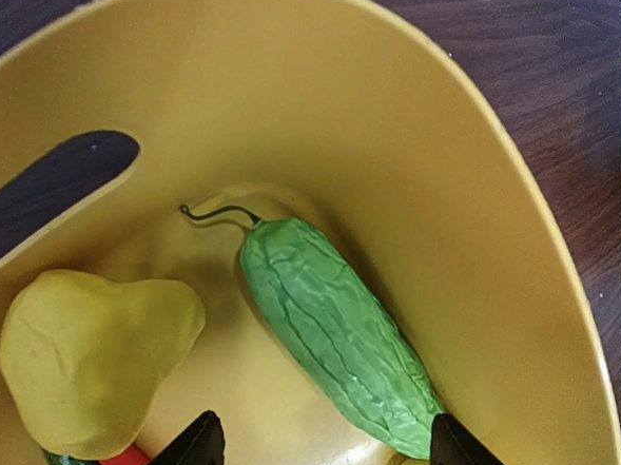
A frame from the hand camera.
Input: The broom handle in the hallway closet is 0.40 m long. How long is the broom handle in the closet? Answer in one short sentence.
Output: The broom handle is 0.40 m long.
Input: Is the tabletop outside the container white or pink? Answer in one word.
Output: Brown
Input: Could you figure out which of the pale green wrinkled gourd at [335, 324] and the yellow tub at [346, 113] is farther away?
Output: My answer is the pale green wrinkled gourd.
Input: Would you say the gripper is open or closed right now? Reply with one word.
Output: Open
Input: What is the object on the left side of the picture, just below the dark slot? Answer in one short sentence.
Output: It looks like a yellow pear-shaped fake fruit.
Input: the depth at point [100, 284], in cm? Roughly is fine.
Output: It's about 12 cm away.
